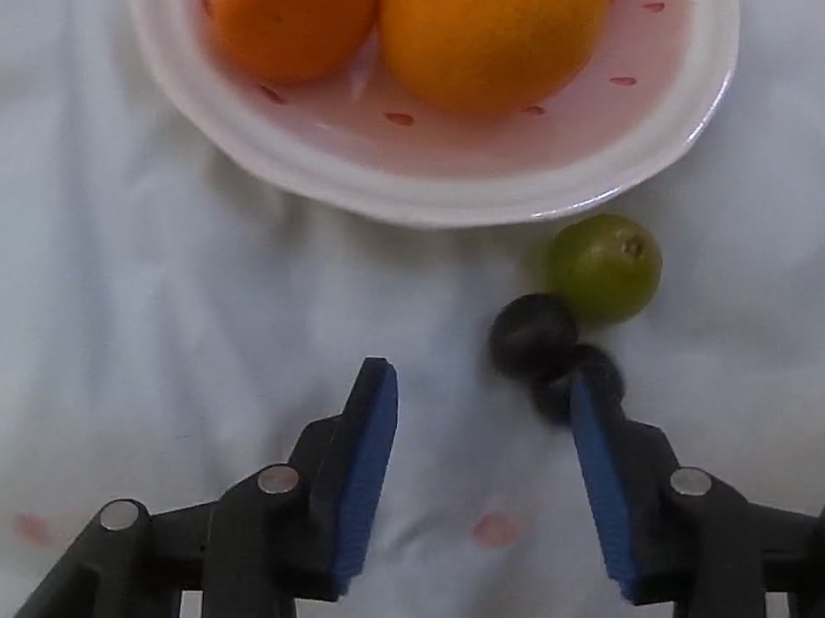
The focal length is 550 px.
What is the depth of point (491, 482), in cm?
13.6
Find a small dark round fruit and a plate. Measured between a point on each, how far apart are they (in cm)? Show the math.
Small dark round fruit: pixel (534, 333), depth ≈ 13.7 cm
Plate: pixel (353, 141), depth ≈ 14.2 cm
Difference in the image plane ≈ 6.9 cm
Depth difference = 14.2 − 13.7 = 0.5 cm
Total distance = √(difference in the image plane² + depth difference²) = √(6.9² + 0.5²) = 6.9 cm
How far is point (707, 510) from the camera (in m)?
0.070
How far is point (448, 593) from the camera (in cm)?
12.3
